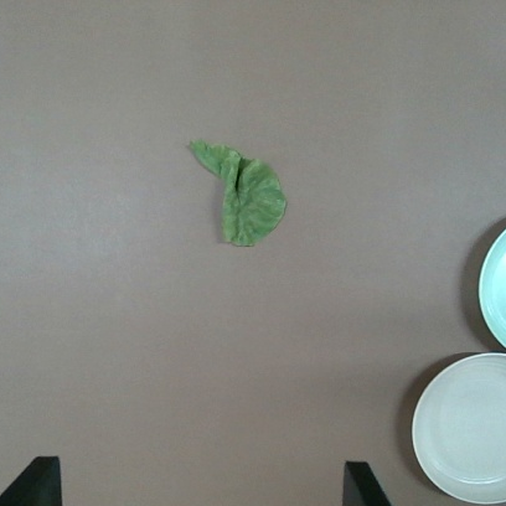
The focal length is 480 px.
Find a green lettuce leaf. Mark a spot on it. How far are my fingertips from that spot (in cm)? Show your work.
Where the fingertips would meet: pixel (203, 484), depth ~ 16.4 cm
Green lettuce leaf: pixel (256, 204), depth ~ 60.0 cm
Forward = object depth - fingertip depth = 60.0 - 16.4 = 43.6 cm
Right of the fingertips ~ 3.9 cm
Down from the fingertips ~ -18.6 cm
Total distance = sqrt(forward**2 + right**2 + down**2) = sqrt(43.6**2 + 3.9**2 + (-18.6)**2) = 47.6 cm
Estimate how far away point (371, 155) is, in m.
0.60
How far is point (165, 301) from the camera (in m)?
0.62
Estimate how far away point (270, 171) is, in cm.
59.9
